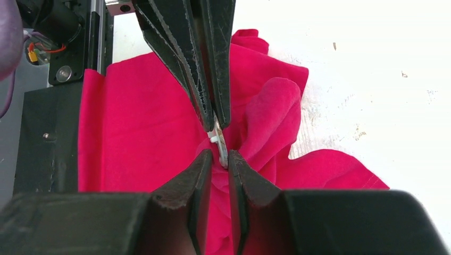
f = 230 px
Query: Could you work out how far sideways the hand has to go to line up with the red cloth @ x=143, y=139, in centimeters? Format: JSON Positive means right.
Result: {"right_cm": -11.5}
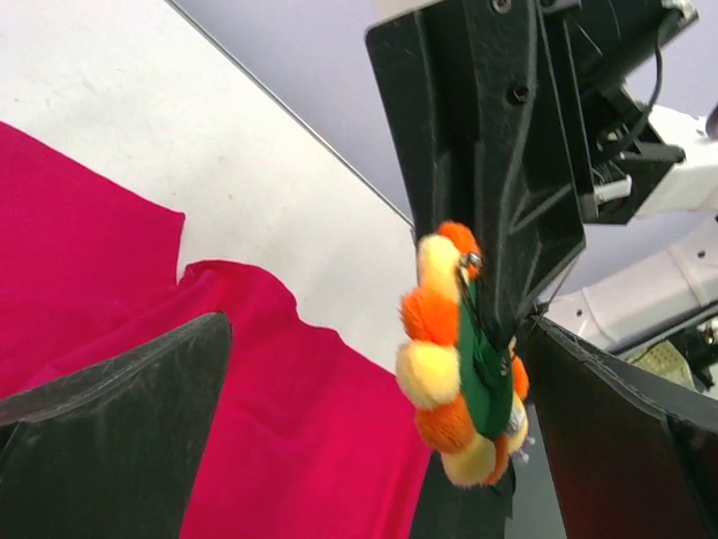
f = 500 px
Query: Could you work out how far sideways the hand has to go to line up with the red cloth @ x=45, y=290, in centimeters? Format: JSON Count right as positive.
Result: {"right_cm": -24.4}
